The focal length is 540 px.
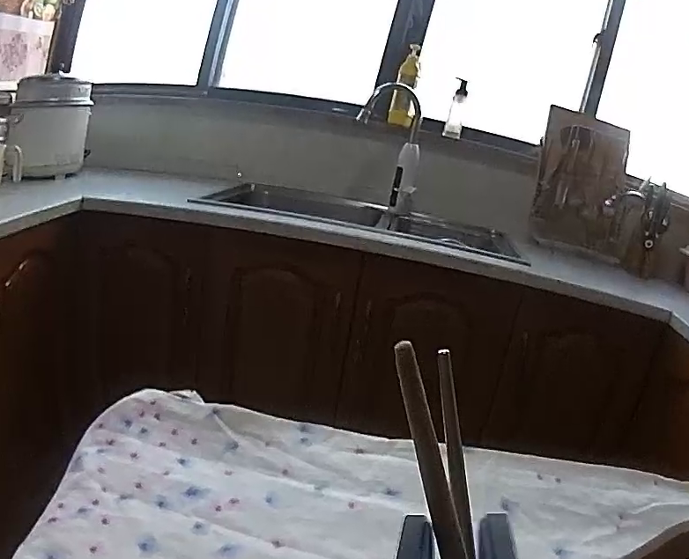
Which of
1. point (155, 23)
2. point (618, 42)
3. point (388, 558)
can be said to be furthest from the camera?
point (155, 23)

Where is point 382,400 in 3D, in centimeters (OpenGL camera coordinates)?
(8.8, -28.4, -124.5)

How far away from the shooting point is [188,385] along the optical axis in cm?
129.8

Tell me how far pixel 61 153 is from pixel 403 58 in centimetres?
111.0

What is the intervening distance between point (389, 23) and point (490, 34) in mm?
340

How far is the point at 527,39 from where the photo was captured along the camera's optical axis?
1685 mm

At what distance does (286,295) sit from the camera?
1.21 metres

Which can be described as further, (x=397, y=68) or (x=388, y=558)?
(x=397, y=68)

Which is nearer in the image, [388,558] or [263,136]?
[388,558]

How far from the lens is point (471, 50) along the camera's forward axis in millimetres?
1716

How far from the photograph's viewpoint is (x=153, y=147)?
5.932 feet

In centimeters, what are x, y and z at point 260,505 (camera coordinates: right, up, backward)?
(-6.7, -16.3, -37.3)

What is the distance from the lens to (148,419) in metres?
0.45

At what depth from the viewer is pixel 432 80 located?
5.684ft

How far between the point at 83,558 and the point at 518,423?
1113mm

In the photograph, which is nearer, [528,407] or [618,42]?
[528,407]

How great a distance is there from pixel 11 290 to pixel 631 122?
1.92 metres

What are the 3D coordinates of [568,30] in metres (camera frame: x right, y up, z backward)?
(0.721, 0.918, -1.656)

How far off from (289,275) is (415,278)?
0.28m

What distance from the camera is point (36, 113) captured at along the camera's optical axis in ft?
4.39

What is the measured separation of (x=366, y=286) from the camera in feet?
3.88

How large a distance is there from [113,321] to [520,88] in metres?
1.45

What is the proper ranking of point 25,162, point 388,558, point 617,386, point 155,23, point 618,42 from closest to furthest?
point 388,558 < point 617,386 < point 25,162 < point 618,42 < point 155,23
